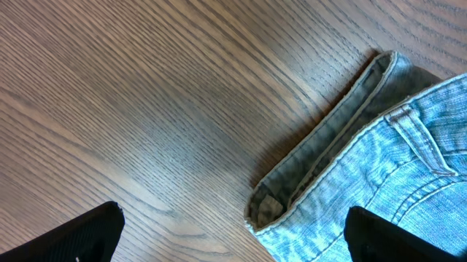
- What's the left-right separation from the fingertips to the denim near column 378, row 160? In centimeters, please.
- About 8.9 centimeters to the right.
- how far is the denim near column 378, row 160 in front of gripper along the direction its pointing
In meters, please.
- Still 0.052 meters.
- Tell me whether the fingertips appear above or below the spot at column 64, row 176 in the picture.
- The fingertips appear below the spot at column 64, row 176 in the picture.
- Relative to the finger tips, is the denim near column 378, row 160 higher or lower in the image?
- The denim near column 378, row 160 is higher in the image.
